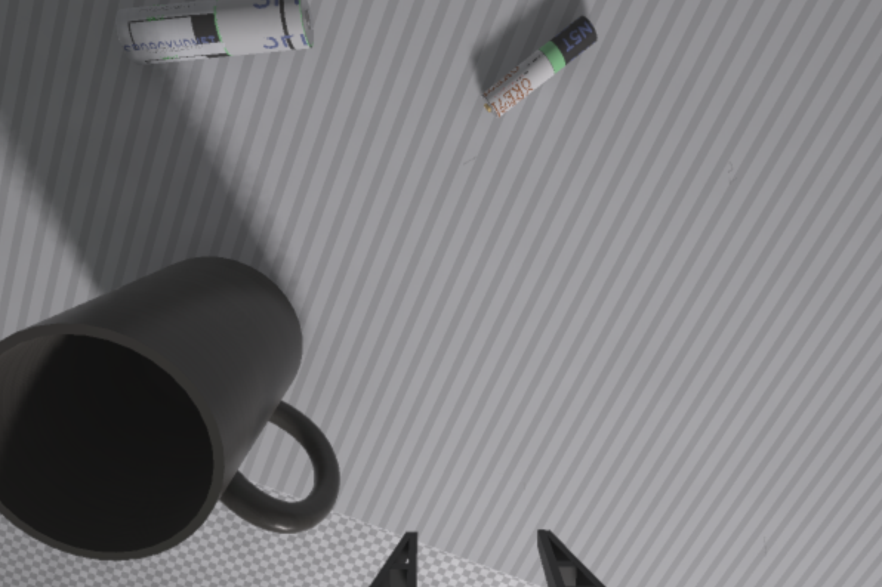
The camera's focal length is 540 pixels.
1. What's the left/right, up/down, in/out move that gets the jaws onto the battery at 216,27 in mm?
86 left / 140 up / 82 forward
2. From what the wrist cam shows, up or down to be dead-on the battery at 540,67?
up
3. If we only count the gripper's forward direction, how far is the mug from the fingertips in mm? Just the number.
72
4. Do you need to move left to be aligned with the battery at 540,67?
Nope
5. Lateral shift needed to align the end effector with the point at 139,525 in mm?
104 left
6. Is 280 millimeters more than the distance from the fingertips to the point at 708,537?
Yep
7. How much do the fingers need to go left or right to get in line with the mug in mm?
130 left
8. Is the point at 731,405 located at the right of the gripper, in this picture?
Yep
